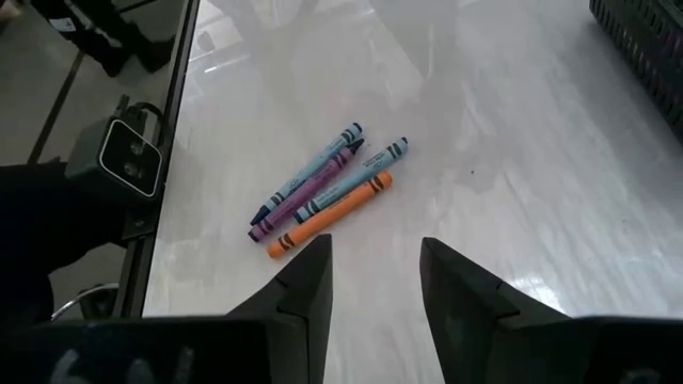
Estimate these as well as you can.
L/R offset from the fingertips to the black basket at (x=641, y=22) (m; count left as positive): -0.15
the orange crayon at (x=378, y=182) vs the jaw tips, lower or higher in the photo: higher
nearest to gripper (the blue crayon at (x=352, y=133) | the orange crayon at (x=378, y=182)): orange crayon
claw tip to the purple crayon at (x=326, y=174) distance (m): 0.11
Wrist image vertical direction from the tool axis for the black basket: up
